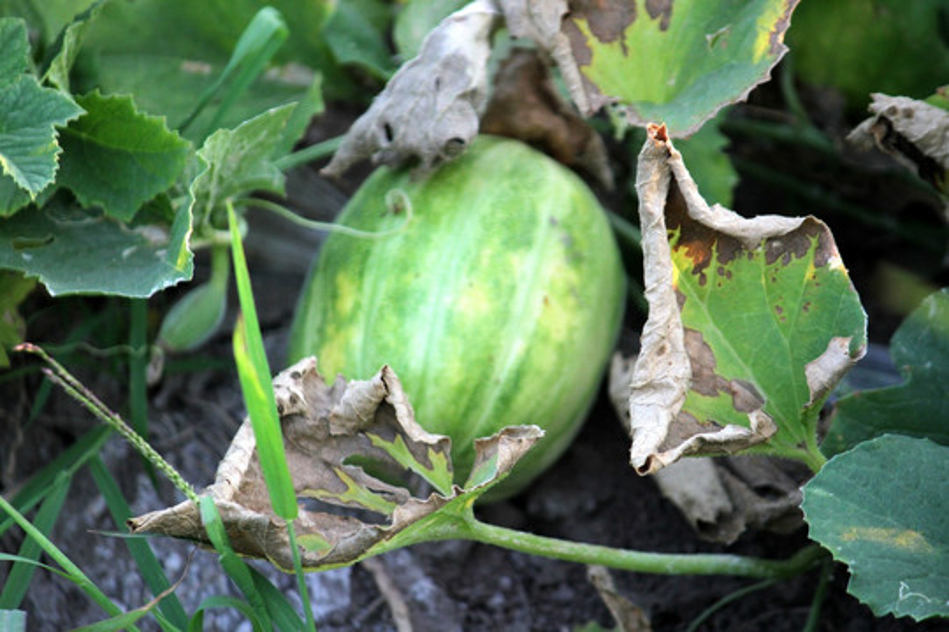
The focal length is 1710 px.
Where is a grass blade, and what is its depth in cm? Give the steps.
Location: (260, 390)
Edge pixels: (229, 208), (289, 520)
Size in the image = √((289 - 229)² + (520 - 208)²) = 318 px
Physical size ≈ 10.7 cm
Depth = focal length · physical size / size in the image = 1710 · 10.7 / 318 = 57.5 cm
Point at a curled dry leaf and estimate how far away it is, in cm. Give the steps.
Location: (343, 474)
Edge pixels: (129, 524), (540, 436)
Size in the image = √((540 - 129)² + (524 - 436)²) = 420 px
Physical size ≈ 16.1 cm
Depth = focal length · physical size / size in the image = 1710 · 16.1 / 420 = 65.6 cm
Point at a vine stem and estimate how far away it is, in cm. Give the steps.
Location: (645, 557)
Edge pixels: (466, 536), (814, 564)
Size in the image = √((814 - 466)² + (564 - 536)²) = 349 px
Physical size ≈ 13.7 cm
Depth = focal length · physical size / size in the image = 1710 · 13.7 / 349 = 67.1 cm
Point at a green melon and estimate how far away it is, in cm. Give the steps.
Location: (473, 299)
Edge pixels: (315, 260), (614, 334)
Size in the image = √((614 - 315)² + (334 - 260)²) = 308 px
Physical size ≈ 13.2 cm
Depth = focal length · physical size / size in the image = 1710 · 13.2 / 308 = 73.3 cm
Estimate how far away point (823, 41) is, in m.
0.878
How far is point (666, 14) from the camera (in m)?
0.748
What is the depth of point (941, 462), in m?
0.628
